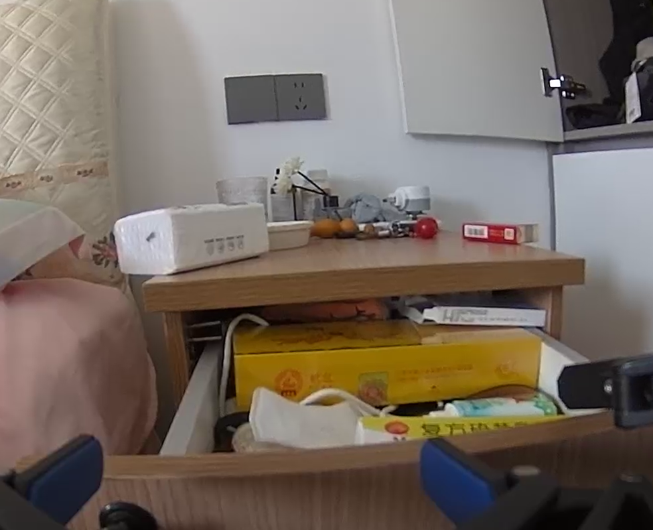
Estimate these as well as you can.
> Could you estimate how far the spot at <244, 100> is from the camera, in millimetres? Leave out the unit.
822
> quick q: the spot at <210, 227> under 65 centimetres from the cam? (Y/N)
Y
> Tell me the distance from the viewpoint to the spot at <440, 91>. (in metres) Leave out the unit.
0.870
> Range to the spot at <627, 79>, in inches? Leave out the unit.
30.9
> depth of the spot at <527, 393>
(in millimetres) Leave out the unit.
398
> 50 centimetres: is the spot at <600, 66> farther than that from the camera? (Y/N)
Y
